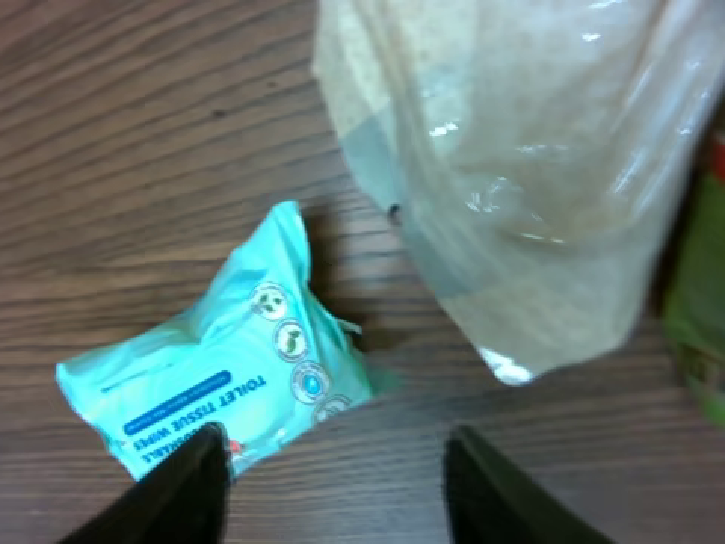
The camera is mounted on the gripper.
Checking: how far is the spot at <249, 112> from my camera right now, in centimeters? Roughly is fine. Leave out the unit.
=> 19
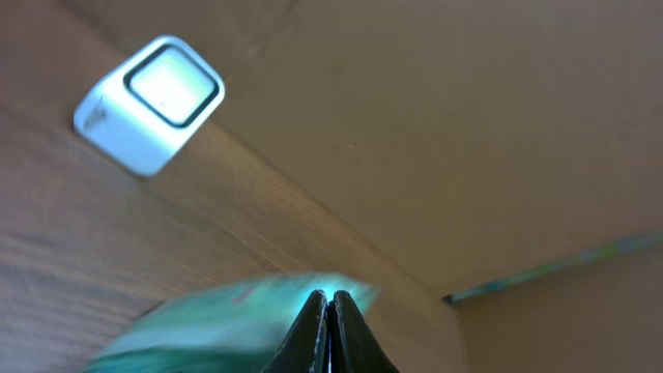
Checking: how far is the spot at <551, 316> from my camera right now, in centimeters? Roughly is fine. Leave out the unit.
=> 65
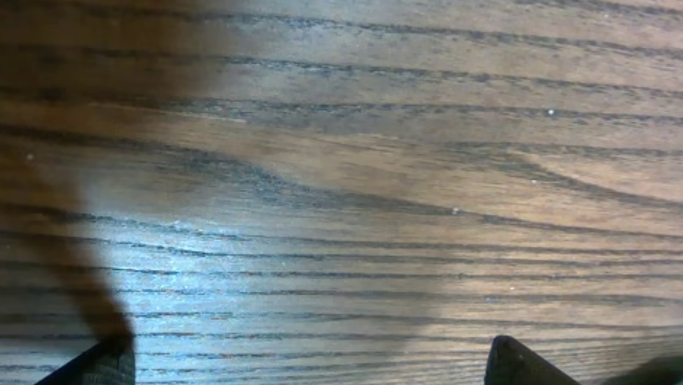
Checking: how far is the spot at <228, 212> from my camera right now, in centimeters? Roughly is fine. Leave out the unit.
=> 9
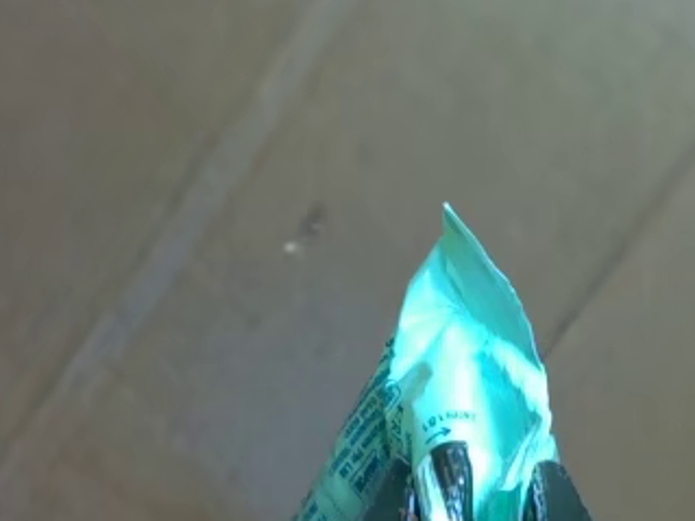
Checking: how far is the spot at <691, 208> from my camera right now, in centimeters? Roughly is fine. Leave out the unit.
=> 24
